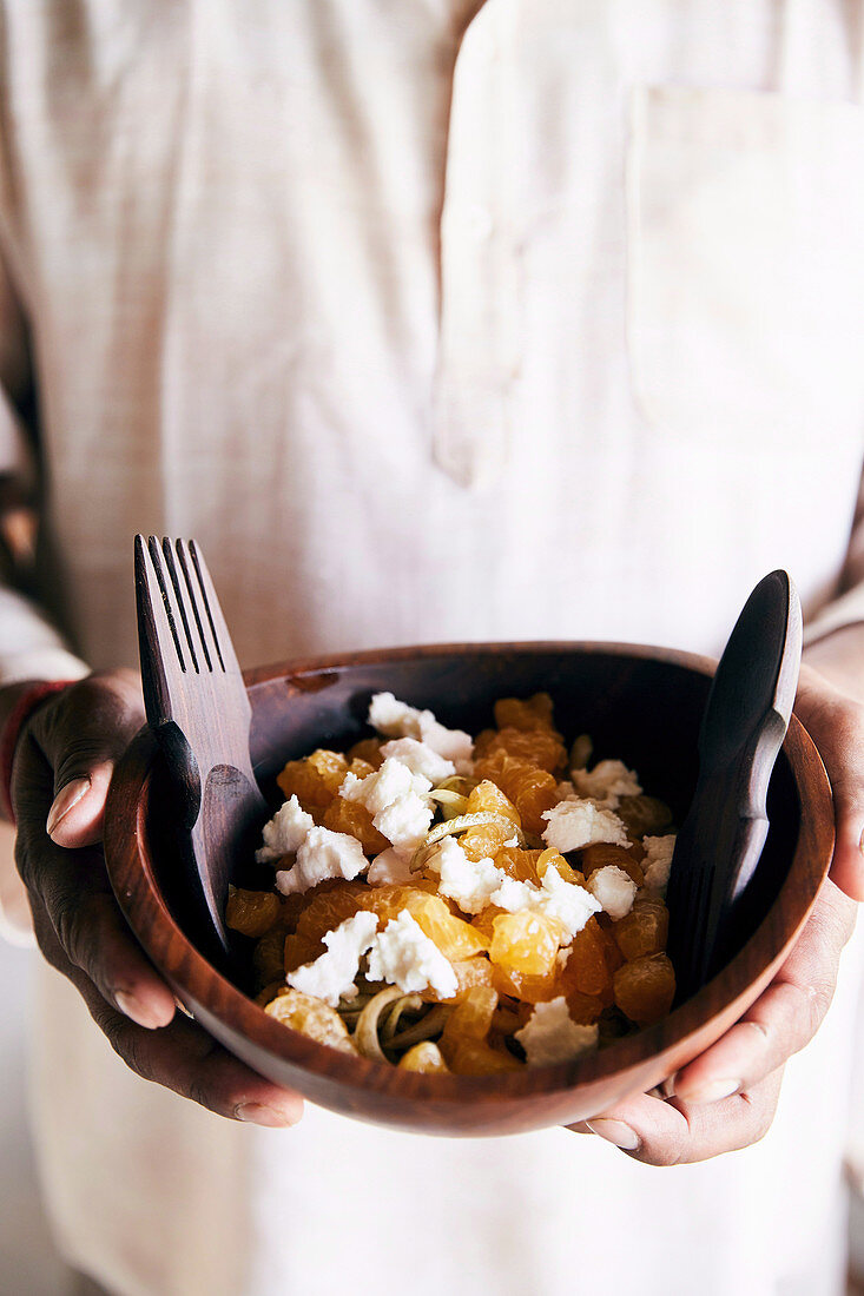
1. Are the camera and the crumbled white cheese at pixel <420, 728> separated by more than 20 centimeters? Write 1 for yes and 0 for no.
1
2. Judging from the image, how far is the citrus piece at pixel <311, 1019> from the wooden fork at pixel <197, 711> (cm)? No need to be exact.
10 centimeters
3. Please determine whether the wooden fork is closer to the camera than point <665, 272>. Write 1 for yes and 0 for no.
1
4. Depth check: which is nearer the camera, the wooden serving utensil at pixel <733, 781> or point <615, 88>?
the wooden serving utensil at pixel <733, 781>
